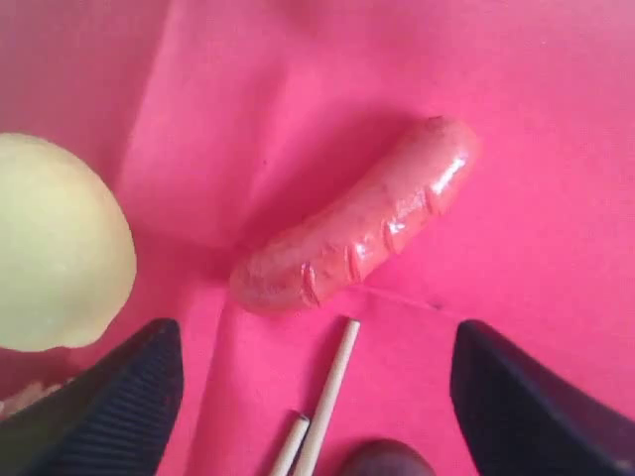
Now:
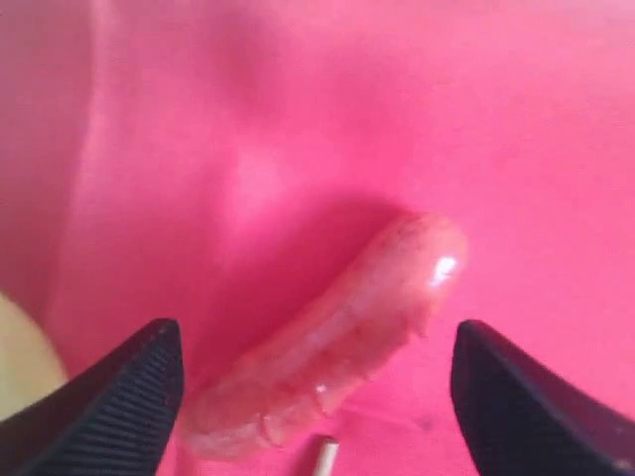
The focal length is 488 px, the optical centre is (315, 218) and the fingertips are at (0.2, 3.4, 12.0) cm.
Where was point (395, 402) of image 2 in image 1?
[412, 286]
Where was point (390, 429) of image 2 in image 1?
[407, 310]
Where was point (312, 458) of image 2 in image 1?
[337, 336]
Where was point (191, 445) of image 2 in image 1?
[242, 298]
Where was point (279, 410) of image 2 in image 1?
[322, 266]
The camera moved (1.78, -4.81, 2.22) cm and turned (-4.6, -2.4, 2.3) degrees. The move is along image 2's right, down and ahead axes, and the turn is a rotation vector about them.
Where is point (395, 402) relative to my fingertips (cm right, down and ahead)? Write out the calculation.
In image 1: (412, 286)
Lens distortion: small
Corrected for the turn = (412, 286) rotated by (4.6, 2.4, -2.3) degrees = (434, 243)
Disparity in y = 243 - 402 = -159 px
Pixels from centre = 243 - 218 = 25 px
Depth = (focal length * move down - pixels from centre * move ahead) / disparity = (488 * (-4.81) - 25 * 2.22) / (-159) = (-2347.28 - 55.5) / (-159) = -2402.78 / (-159) = 15.1 cm
Right of the camera = (x - centre x) * depth / focal length = (395 - 315) * 15.1 / 488 = 2.5 cm
Down from the camera = (y - centre y) * depth / focal length = (402 - 218) * 15.1 / 488 = 5.7 cm
Offset = (right, down, depth) - fingertips = (2.5, 5.7, 15.1) - (0.2, 3.4, 12.0) = (2.3, 2.3, 3.1) cm
Would the fingertips close on that exact spot? no
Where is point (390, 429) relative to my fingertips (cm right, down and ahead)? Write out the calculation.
In image 1: (407, 310)
Lens distortion: small
Corrected for the turn = (407, 310) rotated by (4.6, 2.4, -2.3) degrees = (430, 266)
Disparity in y = 266 - 429 = -163 px
Pixels from centre = 266 - 218 = 48 px
Depth = (focal length * move down - pixels from centre * move ahead) / disparity = (488 * (-4.81) - 48 * 2.22) / (-163) = (-2347.28 - 106.56) / (-163) = -2453.84 / (-163) = 15.1 cm
Right of the camera = (x - centre x) * depth / focal length = (390 - 315) * 15.1 / 488 = 2.3 cm
Down from the camera = (y - centre y) * depth / focal length = (429 - 218) * 15.1 / 488 = 6.5 cm
Offset = (right, down, depth) - fingertips = (2.3, 6.5, 15.1) - (0.2, 3.4, 12.0) = (2.1, 3.1, 3.1) cm
Would the fingertips close on that exact spot? no
